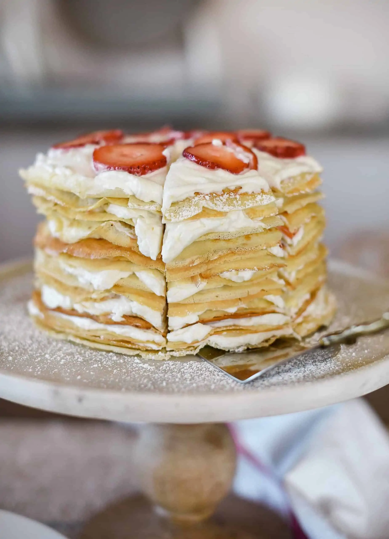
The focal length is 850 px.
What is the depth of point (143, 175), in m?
0.448
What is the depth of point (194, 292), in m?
0.443
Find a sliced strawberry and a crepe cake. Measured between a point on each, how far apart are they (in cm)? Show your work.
Sliced strawberry: at (222, 156), depth ≈ 46.0 cm
Crepe cake: at (201, 229), depth ≈ 43.2 cm
Difference across the image ≈ 4.2 cm
Depth difference = 46.0 − 43.2 = 2.8 cm
Distance = √(difference across the image² + depth difference²) = √(4.2² + 2.8²) = 5.0 cm
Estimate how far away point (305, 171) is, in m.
0.485
